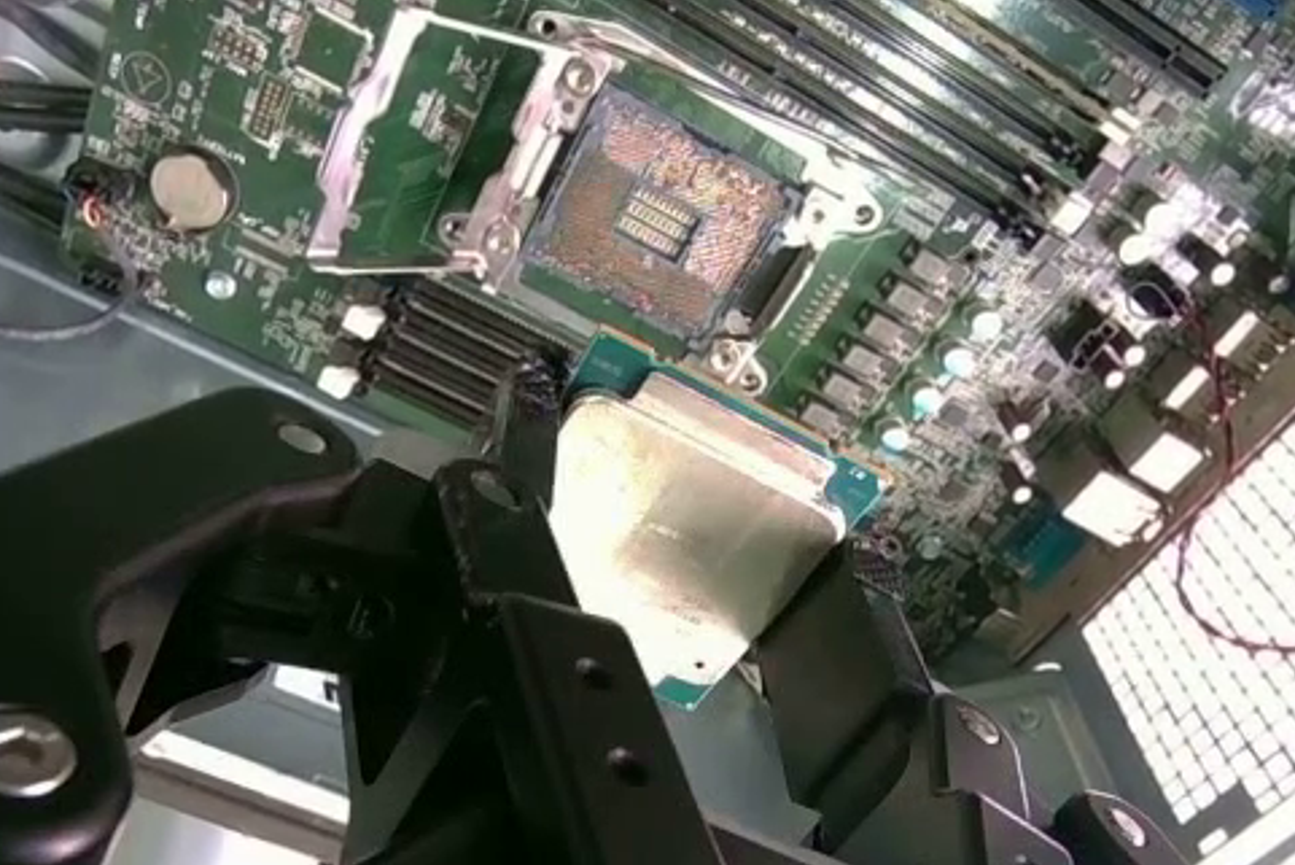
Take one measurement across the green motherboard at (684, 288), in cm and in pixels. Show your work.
True size ≈ 31.2 cm
Edge pixels: (144, 288), (1272, 288)
Apparent size = 1272 − 144 = 1128 px
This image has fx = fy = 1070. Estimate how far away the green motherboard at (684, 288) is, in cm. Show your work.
Distance from the camera = focal length × true size ÷ apparent size = 1070 × 31.2 ÷ 1128 = 29.6 cm
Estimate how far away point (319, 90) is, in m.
0.268
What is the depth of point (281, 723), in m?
0.212
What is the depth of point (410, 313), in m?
0.299
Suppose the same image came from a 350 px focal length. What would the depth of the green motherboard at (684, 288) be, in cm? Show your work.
Distance from the camera = focal length × true size ÷ apparent size = 350 × 31.2 ÷ 1128 = 9.7 cm
